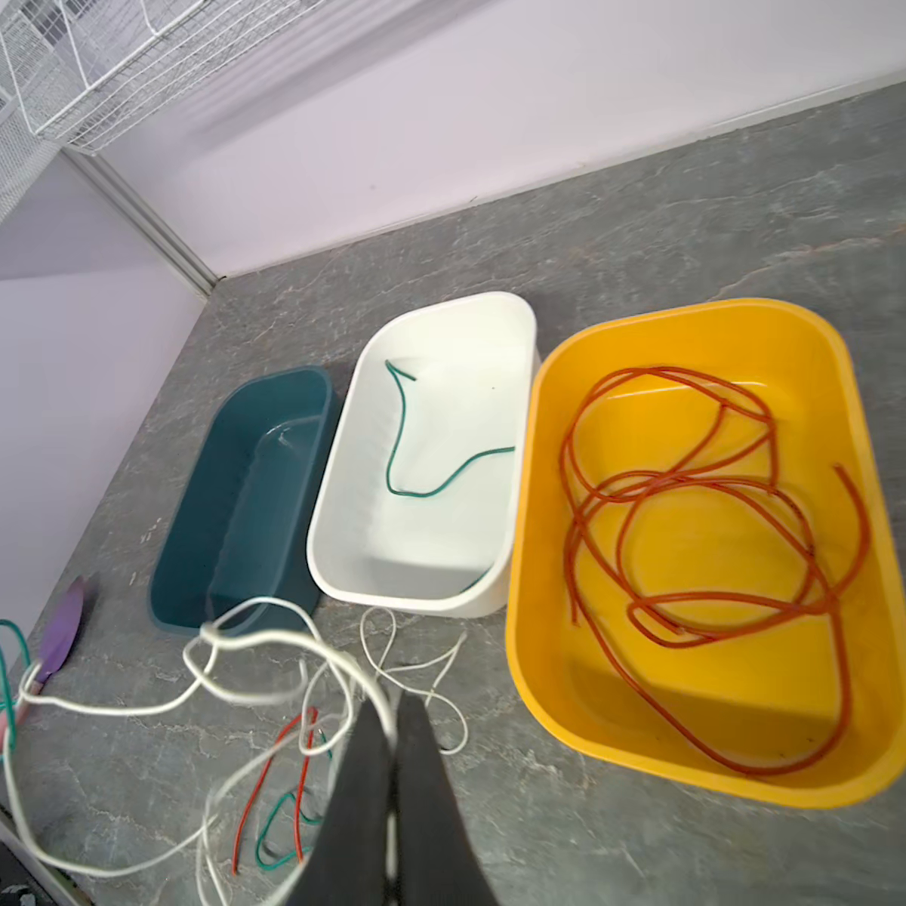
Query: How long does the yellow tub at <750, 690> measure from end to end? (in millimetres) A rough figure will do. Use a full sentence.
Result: The object referred to as the yellow tub at <750, 690> is roughly 246 millimeters long.
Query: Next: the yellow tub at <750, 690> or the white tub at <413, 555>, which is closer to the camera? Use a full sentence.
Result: Of the yellow tub at <750, 690> and the white tub at <413, 555>, nearest the camera position is the yellow tub.
